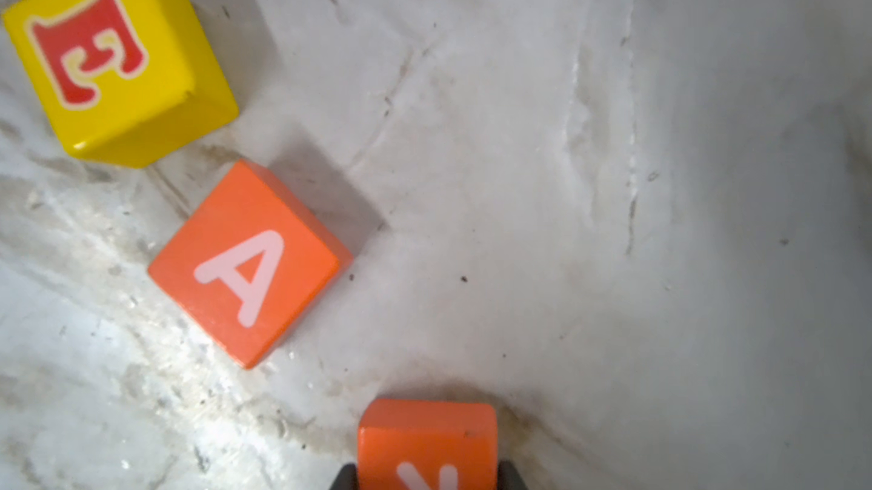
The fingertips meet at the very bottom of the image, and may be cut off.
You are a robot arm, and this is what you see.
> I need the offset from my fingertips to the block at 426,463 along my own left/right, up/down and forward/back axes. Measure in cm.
0.1 cm to the left; 1.4 cm up; 0.6 cm back
